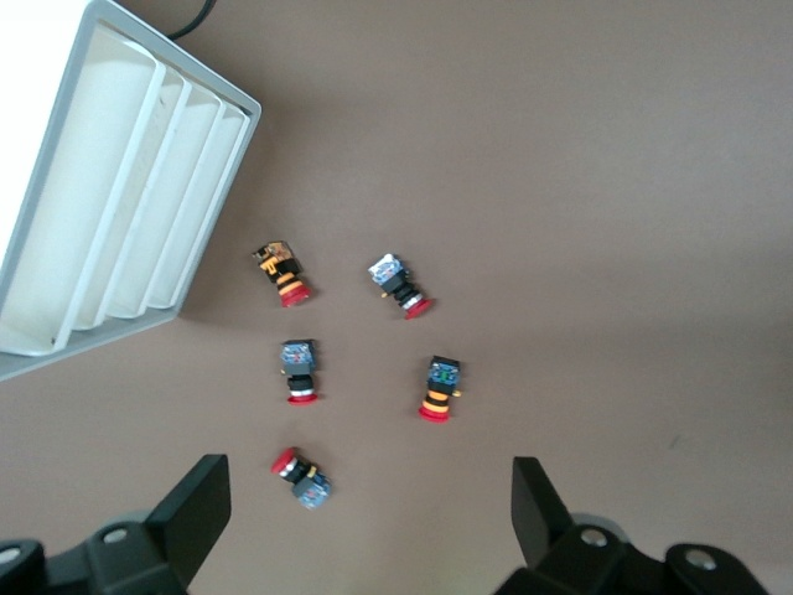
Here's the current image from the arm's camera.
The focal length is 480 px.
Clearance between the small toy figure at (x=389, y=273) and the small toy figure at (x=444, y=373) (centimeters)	5 centimeters
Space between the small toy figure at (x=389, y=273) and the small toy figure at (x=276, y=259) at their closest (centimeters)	8 centimeters
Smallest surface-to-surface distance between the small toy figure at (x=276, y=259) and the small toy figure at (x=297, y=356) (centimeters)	5 centimeters
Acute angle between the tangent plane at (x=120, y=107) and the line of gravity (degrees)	6 degrees
